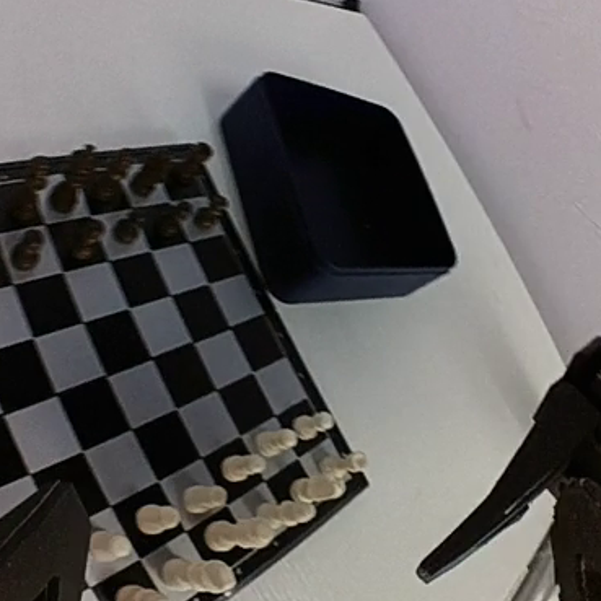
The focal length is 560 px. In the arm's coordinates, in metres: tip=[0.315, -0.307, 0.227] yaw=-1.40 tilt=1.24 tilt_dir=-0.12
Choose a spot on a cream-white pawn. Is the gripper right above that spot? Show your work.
Cream-white pawn: at (155, 520)
Where the gripper would land: (45, 555)
Gap right in the picture ≈ 0.052 m
Gap up in the picture ≈ 0.030 m
Picture right, in the arm's axes = (cos(yaw), sin(yaw)) = (cos(-1.40), sin(-1.40)) = (0.170, -0.985)
Picture up, in the arm's axes = (-sin(yaw), cos(yaw)) = (0.985, 0.170)
Move = gap right × picture right + gap up × picture up = 0.052 × (0.170, -0.985) + 0.030 × (0.985, 0.170) = (0.038, -0.046) m
Target = tip + move = (0.315, -0.307) + (0.038, -0.046) = (0.353, -0.353) m
Length of the move = √(0.038² + (-0.046)²) = 0.060 m
Lined up (within 0.02 m)? 0.060 ≥ 0.02, so no
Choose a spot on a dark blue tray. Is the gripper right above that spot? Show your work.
Dark blue tray: at (339, 206)
Where the gripper would land: (45, 555)
Gap right in the picture ≈ 0.191 m
Gap up in the picture ≈ 0.335 m
Picture right, in the arm's axes = (cos(yaw), sin(yaw)) = (cos(-1.40), sin(-1.40)) = (0.170, -0.985)
Picture up, in the arm's axes = (-sin(yaw), cos(yaw)) = (0.985, 0.170)
Move = gap right × picture right + gap up × picture up = 0.191 × (0.170, -0.985) + 0.335 × (0.985, 0.170) = (0.362, -0.131) m
Target = tip + move = (0.315, -0.307) + (0.362, -0.131) = (0.677, -0.438) m
Length of the move = √(0.362² + (-0.131)²) = 0.385 m
Lined up (within 0.02 m)? 0.385 ≥ 0.02, so no
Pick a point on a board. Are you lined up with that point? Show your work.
Board: at (111, 373)
Where the gripper would land: (45, 555)
Gap right in the picture ≈ 0.017 m
Gap up in the picture ≈ 0.106 m
Picture right, in the arm's axes = (cos(yaw), sin(yaw)) = (cos(-1.40), sin(-1.40)) = (0.170, -0.985)
Picture up, in the arm's axes = (-sin(yaw), cos(yaw)) = (0.985, 0.170)
Move = gap right × picture right + gap up × picture up = 0.017 × (0.170, -0.985) + 0.106 × (0.985, 0.170) = (0.107, 0.001) m
Target = tip + move = (0.315, -0.307) + (0.107, 0.001) = (0.422, -0.306) m
Length of the move = √(0.107² + 0.001²) = 0.107 m
Lined up (within 0.02 m)? 0.107 ≥ 0.02, so no
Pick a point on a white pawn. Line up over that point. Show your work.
White pawn: at (238, 468)
Where the gripper would land: (45, 555)
Gap right in the picture ≈ 0.097 m
Gap up in the picture ≈ 0.069 m
Picture right, in the arm's axes = (cos(yaw), sin(yaw)) = (cos(-1.40), sin(-1.40)) = (0.170, -0.985)
Picture up, in the arm's axes = (-sin(yaw), cos(yaw)) = (0.985, 0.170)
Move = gap right × picture right + gap up × picture up = 0.097 × (0.170, -0.985) + 0.069 × (0.985, 0.170) = (0.084, -0.084) m
Target = tip + move = (0.315, -0.307) + (0.084, -0.084) = (0.399, -0.391) m
Length of the move = √(0.084² + (-0.084)²) = 0.119 m
Lined up to begin with (within 0.02 m)? 0.119 ≥ 0.02, so no
